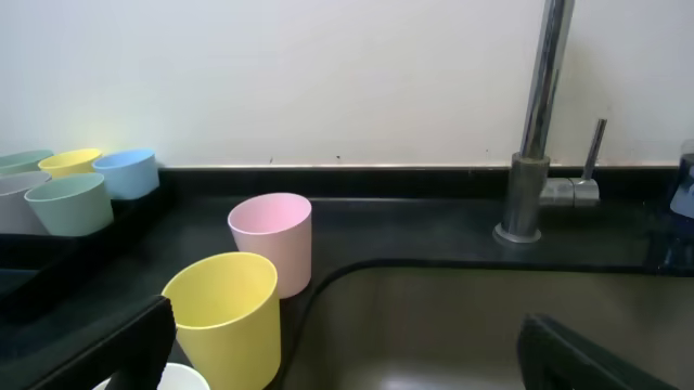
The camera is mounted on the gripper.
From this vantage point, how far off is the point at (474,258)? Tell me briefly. About 0.358 metres from the camera.
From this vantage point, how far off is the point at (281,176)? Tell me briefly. About 0.504 metres from the camera.
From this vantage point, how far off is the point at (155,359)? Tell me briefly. About 0.090 metres from the camera.
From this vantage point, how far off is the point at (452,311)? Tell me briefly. About 0.310 metres from the camera.
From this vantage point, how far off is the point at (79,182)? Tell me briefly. About 0.432 metres from the camera.
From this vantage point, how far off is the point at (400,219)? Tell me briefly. About 0.438 metres from the camera.
